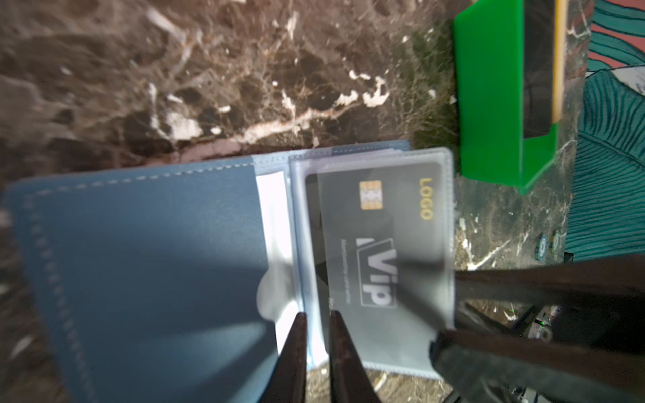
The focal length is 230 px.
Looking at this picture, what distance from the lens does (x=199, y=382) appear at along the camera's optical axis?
78mm

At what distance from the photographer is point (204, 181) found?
73 millimetres

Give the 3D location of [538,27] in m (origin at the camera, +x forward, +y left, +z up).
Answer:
(0.149, -0.147, 0.103)

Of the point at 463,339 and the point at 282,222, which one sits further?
the point at 282,222

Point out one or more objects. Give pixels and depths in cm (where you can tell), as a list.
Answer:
- wallet [139,261]: 6.5 cm
- clear sleeve [401,342]

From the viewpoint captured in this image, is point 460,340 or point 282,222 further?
point 282,222

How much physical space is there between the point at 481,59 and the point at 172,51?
7.01 inches

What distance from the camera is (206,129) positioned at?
8.3 centimetres

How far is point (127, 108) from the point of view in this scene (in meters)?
0.070

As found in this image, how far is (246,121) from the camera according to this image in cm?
9.1

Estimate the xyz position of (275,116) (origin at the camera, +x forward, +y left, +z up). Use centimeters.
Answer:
(9.7, 1.7, 3.1)

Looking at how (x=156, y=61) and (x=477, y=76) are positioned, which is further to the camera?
(x=477, y=76)

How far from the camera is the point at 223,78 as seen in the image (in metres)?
0.084

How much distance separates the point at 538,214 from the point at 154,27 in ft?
1.504

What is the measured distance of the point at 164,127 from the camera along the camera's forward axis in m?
0.076

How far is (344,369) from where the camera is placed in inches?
2.52

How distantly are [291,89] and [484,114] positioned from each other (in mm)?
138

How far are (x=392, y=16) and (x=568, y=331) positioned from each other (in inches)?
6.50
